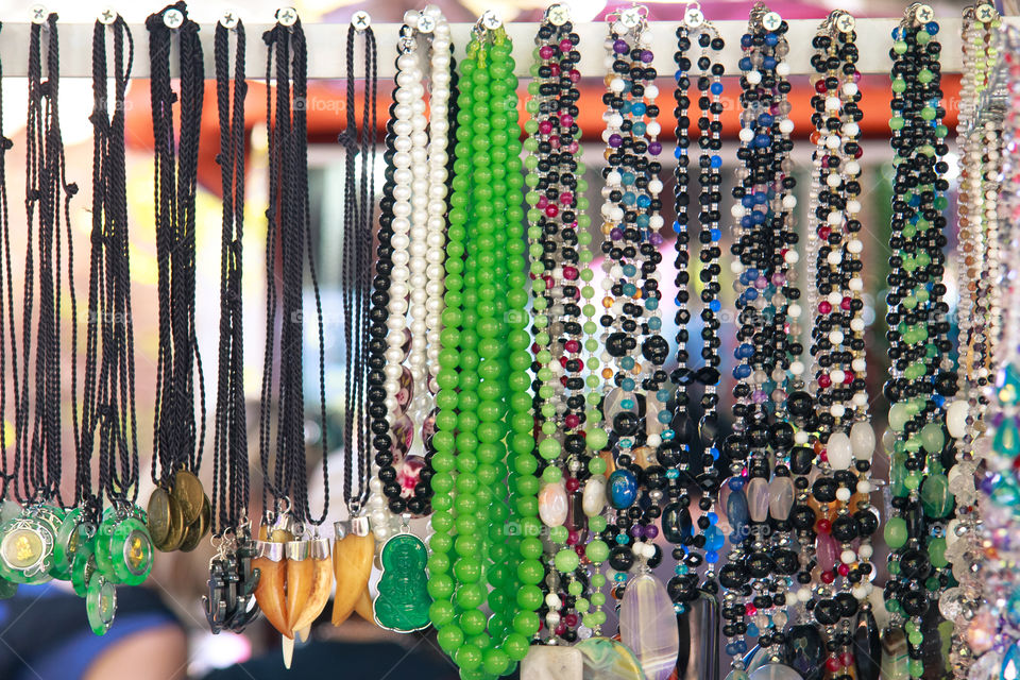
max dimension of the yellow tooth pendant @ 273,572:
74 mm
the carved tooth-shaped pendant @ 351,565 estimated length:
68 mm
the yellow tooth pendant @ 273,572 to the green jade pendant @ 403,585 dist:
85 mm
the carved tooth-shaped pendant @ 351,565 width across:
25 mm
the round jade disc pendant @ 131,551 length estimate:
42 mm
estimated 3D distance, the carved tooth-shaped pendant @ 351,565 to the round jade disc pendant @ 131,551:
138 mm
